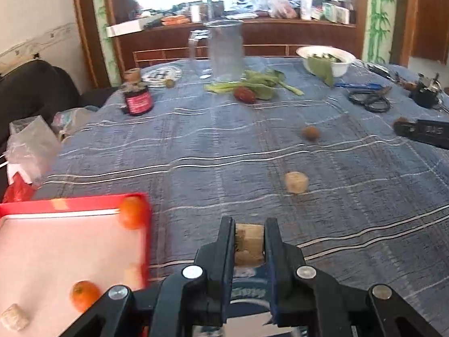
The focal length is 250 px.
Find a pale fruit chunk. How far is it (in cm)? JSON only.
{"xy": [249, 244], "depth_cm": 10.6}
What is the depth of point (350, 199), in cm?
27.3
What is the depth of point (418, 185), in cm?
28.1
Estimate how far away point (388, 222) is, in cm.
24.2
